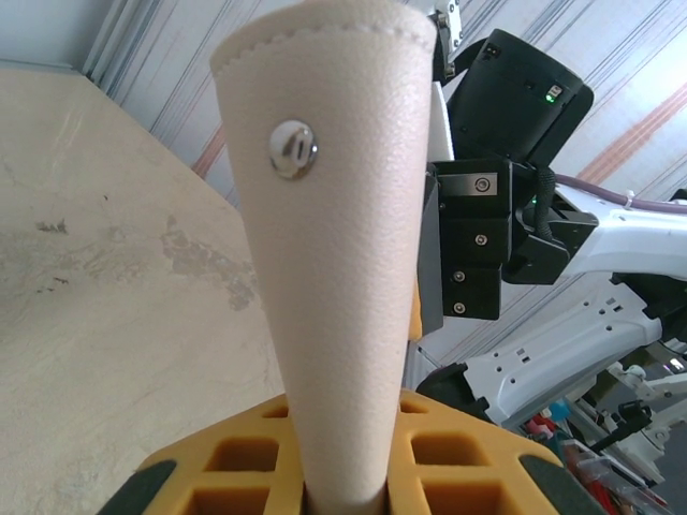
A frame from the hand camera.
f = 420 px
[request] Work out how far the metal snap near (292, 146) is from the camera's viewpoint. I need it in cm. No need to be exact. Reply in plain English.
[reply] The range from the camera to the metal snap near (292, 146) is 5 centimeters.
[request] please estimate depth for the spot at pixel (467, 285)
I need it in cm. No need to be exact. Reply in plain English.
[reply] The spot at pixel (467, 285) is at a depth of 18 centimeters.
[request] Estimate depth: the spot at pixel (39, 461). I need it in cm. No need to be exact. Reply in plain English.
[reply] From the lens, the spot at pixel (39, 461) is about 29 centimeters away.
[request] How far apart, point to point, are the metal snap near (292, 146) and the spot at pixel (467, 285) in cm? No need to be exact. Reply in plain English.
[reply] The 3D distance between the metal snap near (292, 146) and the spot at pixel (467, 285) comes to 15 centimeters.
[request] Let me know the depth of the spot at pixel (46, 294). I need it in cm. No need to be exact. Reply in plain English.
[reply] The spot at pixel (46, 294) lies at roughly 38 centimeters from the camera.
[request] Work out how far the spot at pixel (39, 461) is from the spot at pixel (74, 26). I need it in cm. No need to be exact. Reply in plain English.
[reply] The spot at pixel (39, 461) and the spot at pixel (74, 26) are 77 centimeters apart.
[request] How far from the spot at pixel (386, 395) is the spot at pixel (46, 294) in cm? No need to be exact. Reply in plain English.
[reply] The distance of the spot at pixel (46, 294) from the spot at pixel (386, 395) is about 42 centimeters.
